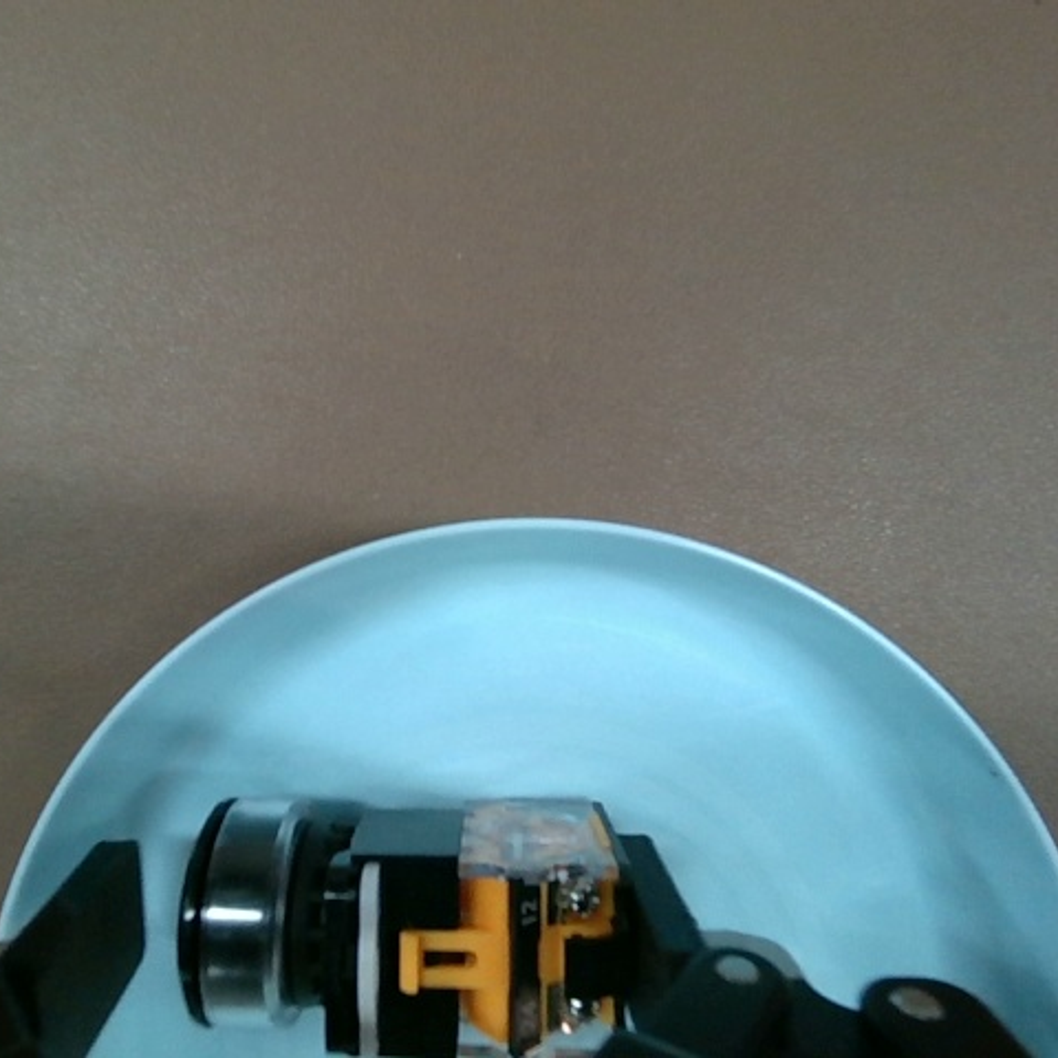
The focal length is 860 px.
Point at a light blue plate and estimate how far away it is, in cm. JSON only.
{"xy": [829, 810], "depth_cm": 15.2}
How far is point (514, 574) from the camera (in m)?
0.15
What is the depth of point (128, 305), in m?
0.16
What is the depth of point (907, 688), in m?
0.14
